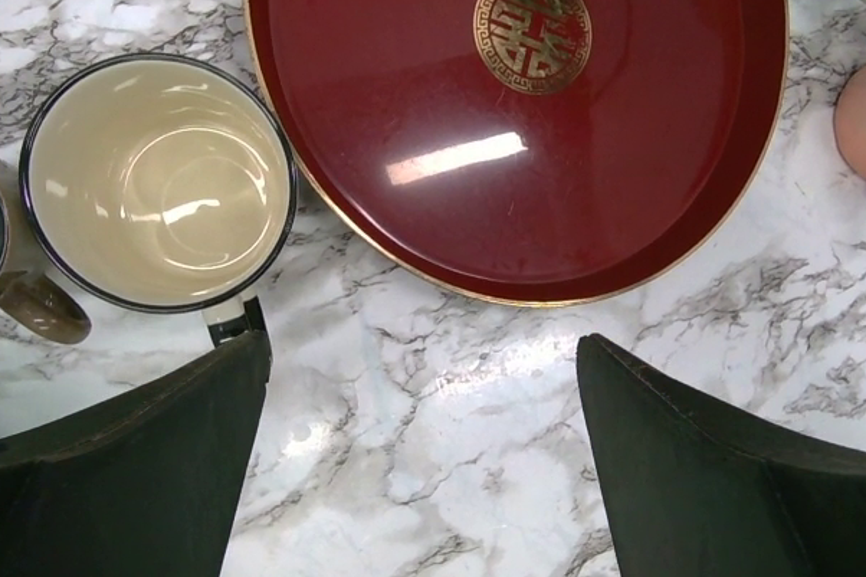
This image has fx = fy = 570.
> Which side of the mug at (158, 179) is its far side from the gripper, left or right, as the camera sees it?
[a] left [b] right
[a] left
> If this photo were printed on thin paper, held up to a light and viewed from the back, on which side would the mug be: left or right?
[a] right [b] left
[a] right
